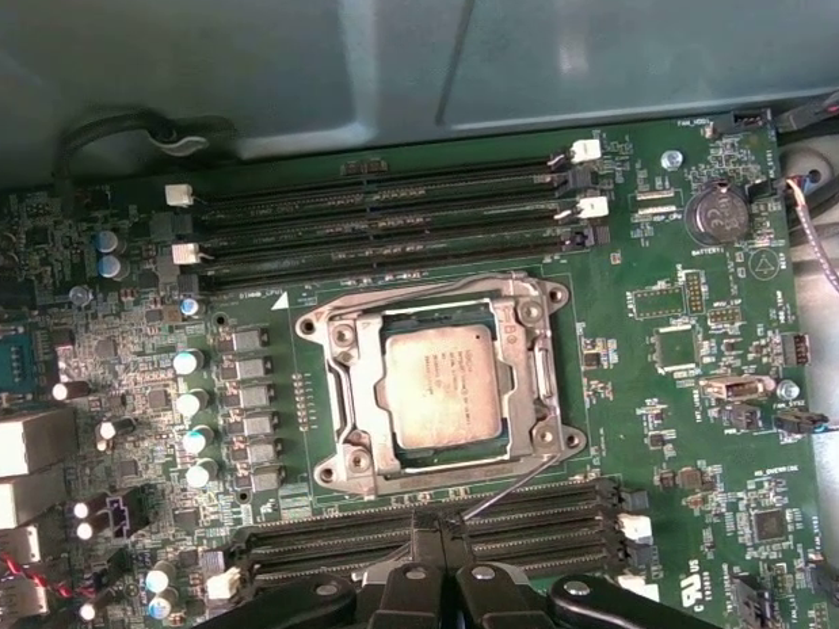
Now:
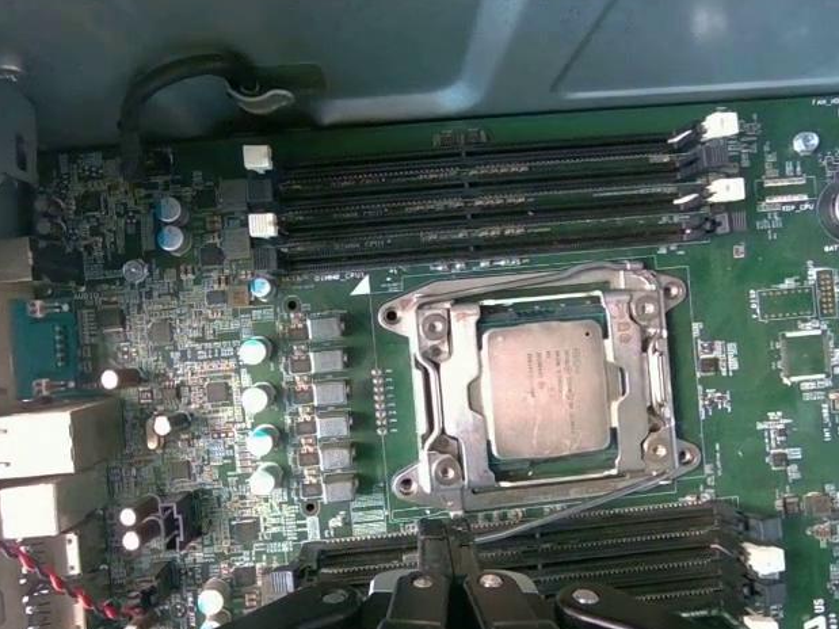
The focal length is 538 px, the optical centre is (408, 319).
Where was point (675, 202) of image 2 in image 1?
[555, 217]
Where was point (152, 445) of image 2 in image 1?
[101, 447]
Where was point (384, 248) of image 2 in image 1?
[299, 268]
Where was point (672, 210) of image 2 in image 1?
[554, 224]
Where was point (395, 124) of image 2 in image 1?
[306, 156]
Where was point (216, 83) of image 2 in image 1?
[138, 133]
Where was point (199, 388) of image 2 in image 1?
[142, 396]
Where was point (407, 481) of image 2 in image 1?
[327, 471]
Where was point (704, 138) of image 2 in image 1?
[573, 162]
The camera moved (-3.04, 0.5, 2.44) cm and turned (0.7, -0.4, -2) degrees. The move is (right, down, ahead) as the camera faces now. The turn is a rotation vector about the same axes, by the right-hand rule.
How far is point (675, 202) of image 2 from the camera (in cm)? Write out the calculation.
Match in image 1: (555, 217)
Lens distortion: small
With the camera's turn undone = (555, 217) rotated by (-0.7, 0.4, 2) degrees = (562, 229)
Disparity in x = 562 - 675 = -113 px
Pixels from centre = 562 - 408 = 154 px
Depth = (focal length × move right - pixels from centre × move ahead) / disparity = (538 × (-3.04) - 154 × 2.44) / (-113) = (-1635.52 - 375.76) / (-113) = -2011.28 / (-113) = 17.8 cm
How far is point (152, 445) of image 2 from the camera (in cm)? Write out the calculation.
Match in image 1: (101, 447)
Lens distortion: small
With the camera's turn undone = (101, 447) rotated by (-0.7, 0.4, 2) degrees = (101, 443)
Disparity in x = 101 - 152 = -51 px
Pixels from centre = 101 - 408 = -307 px
Depth = (focal length × move right - pixels from centre × move ahead) / disparity = (538 × (-3.04) - (-307) × 2.44) / (-51) = (-1635.52 - (-749.08)) / (-51) = -886.44 / (-51) = 17.4 cm
